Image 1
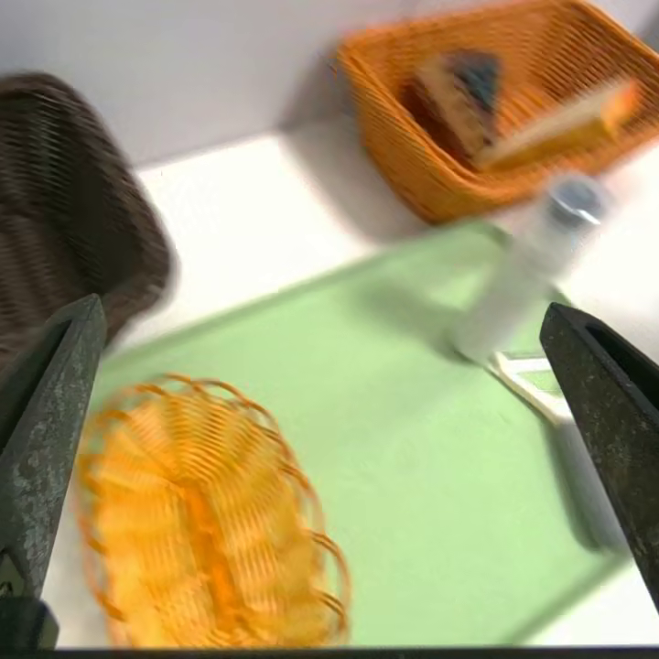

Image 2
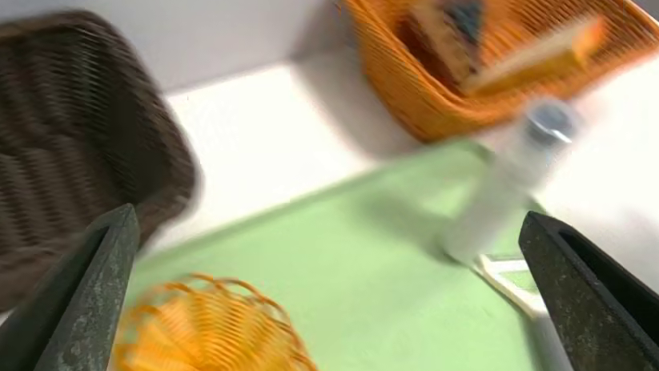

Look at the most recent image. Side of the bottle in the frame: right.
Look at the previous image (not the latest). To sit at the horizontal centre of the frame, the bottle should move left.
